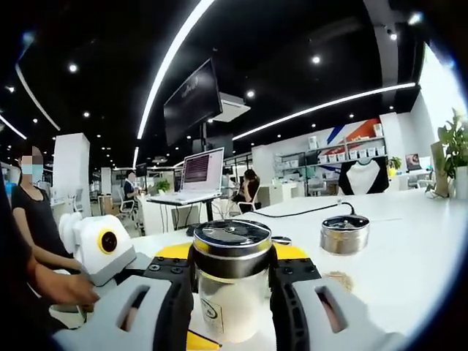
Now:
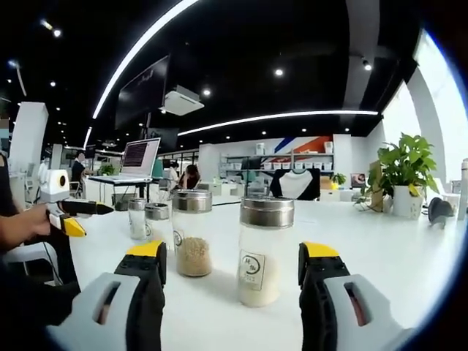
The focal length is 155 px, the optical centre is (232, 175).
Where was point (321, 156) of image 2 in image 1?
[373, 141]
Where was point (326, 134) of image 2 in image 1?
[373, 117]
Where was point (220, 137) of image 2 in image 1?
[271, 137]
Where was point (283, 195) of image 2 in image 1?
[353, 191]
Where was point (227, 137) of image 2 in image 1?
[278, 136]
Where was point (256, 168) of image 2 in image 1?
[313, 163]
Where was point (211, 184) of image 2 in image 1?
[271, 186]
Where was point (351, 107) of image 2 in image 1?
[390, 82]
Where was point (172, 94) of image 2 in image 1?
hidden
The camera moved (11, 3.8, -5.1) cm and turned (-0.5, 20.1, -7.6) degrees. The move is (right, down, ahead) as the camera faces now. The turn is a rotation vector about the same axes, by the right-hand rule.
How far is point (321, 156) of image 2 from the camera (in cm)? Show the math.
Match in image 1: (373, 141)
Lens distortion: too large to triangulate
Depth by eye ≈ 433.5 cm
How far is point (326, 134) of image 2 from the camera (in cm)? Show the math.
Match in image 1: (373, 117)
Lens distortion: too large to triangulate
Depth by eye ≈ 440.8 cm
